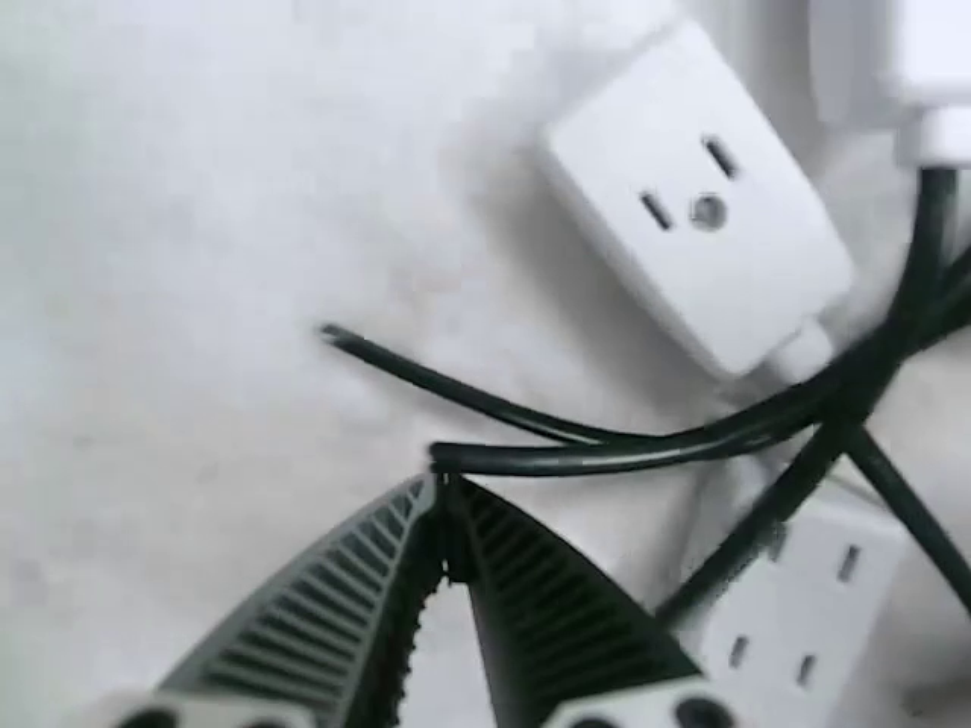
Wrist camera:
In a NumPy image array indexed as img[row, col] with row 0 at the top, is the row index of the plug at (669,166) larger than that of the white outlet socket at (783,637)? No
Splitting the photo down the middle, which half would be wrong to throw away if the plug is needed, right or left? Right
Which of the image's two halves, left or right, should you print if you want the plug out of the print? Left
